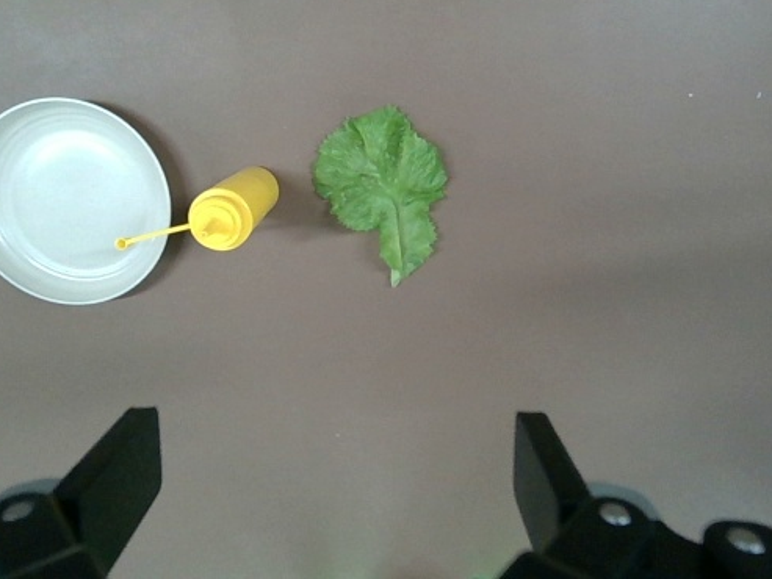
the leaf - width: 0.141 metres.
the leaf distance from lens: 0.568 metres.
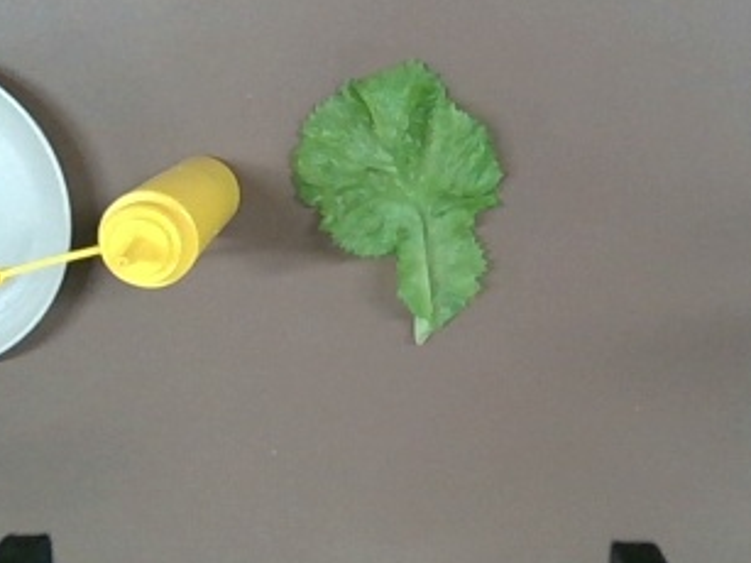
the leaf distance from lens: 0.568 metres.
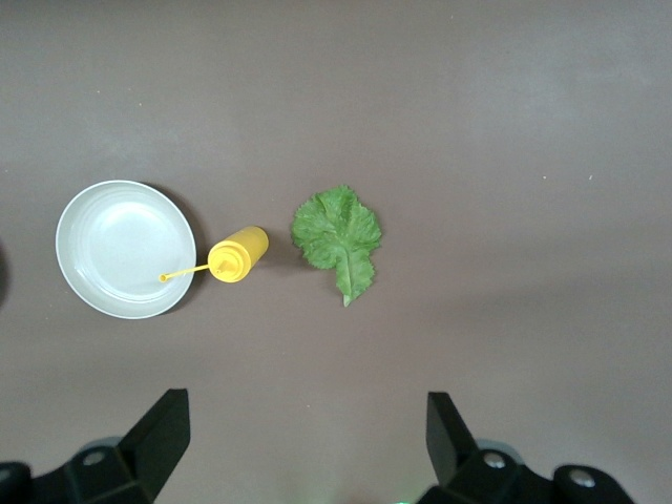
the lettuce leaf distance from lens: 0.569 metres.
